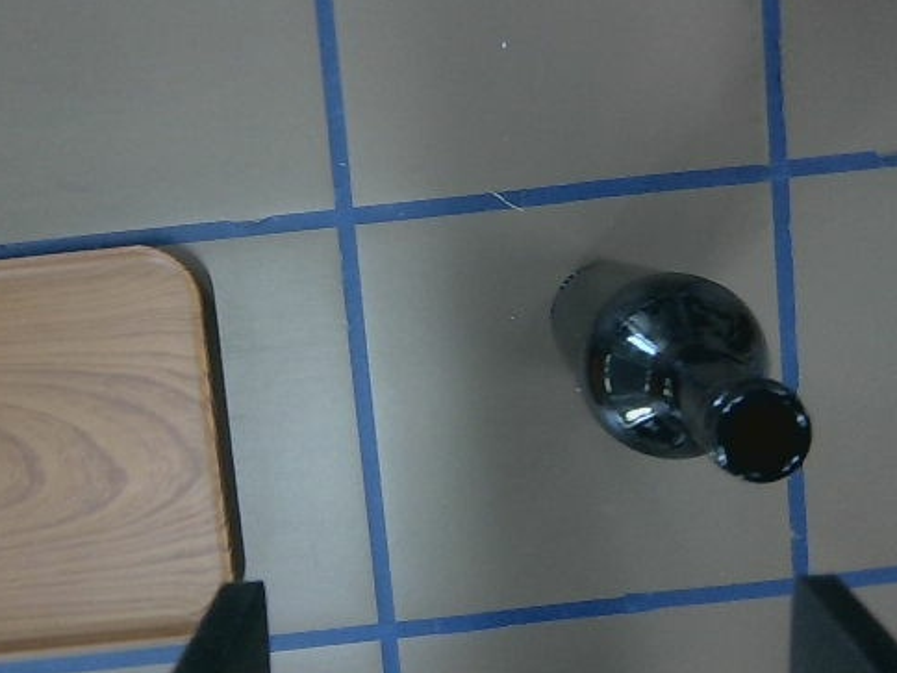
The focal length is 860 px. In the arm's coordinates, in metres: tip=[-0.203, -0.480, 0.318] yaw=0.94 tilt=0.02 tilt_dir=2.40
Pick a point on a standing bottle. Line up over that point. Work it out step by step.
Standing bottle: at (675, 366)
Where the gripper would land: (479, 341)
Offset right in the image ≈ 0.066 m
Offset up in the image ≈ 0.017 m (measured in the arm's xy plane; from this camera angle, the point appears below the landing spot)
Image right, in the arm's axes = (cos(yaw), sin(yaw)) = (cos(0.94), sin(0.94)) = (0.590, 0.808)
Image up, in the arm's axes = (-sin(yaw), cos(yaw)) = (-0.808, 0.590)
Move = offset right × image right + offset up × image up = 0.066 × (0.590, 0.808) + 0.017 × (-0.808, 0.590) = (0.025, 0.063) m
New position = tip + move = (-0.203, -0.480) + (0.025, 0.063) = (-0.178, -0.417) m
Length of the move = √(0.025² + 0.063²) = 0.068 m
Lined up to begin with (within 0.02 m)? 0.068 ≥ 0.02, so no
